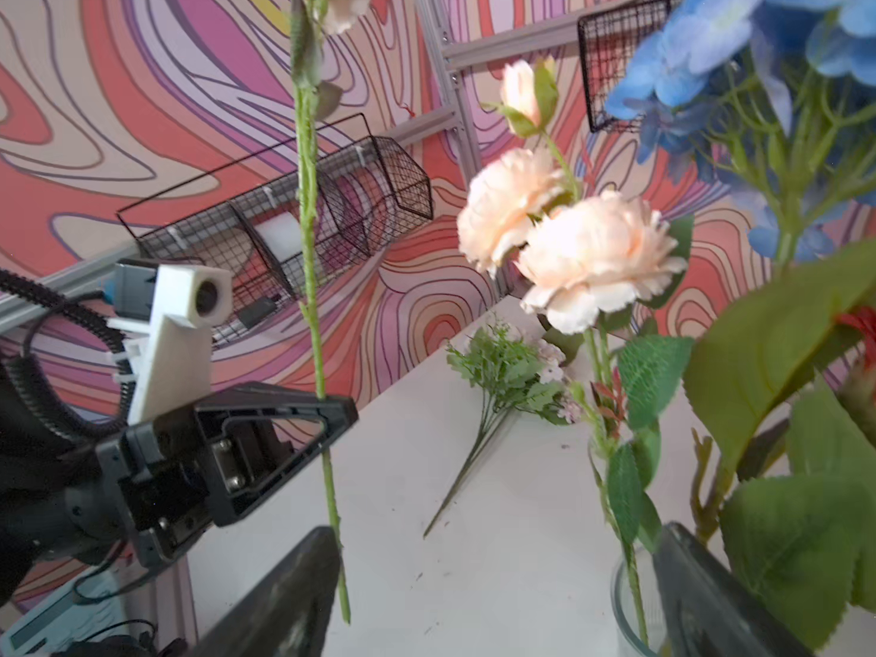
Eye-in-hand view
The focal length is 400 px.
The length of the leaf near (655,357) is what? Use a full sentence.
The actual length of the leaf near (655,357) is close to 3.9 cm.
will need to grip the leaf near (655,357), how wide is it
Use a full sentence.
In reality, the leaf near (655,357) is 2.6 cm wide.
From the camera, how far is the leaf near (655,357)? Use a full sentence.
From where the picture was taken, the leaf near (655,357) is about 16.8 cm away.
